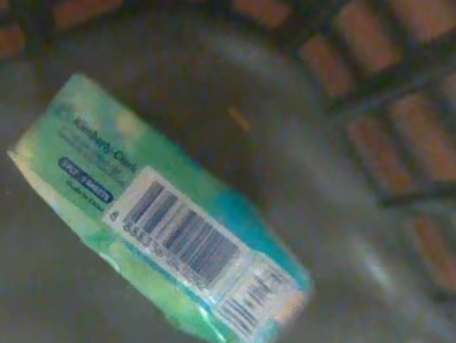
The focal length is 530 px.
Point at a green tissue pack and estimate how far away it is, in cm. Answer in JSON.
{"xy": [170, 225], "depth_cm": 12.4}
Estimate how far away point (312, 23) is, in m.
0.165
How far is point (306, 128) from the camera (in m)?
0.186
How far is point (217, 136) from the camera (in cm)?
18.2
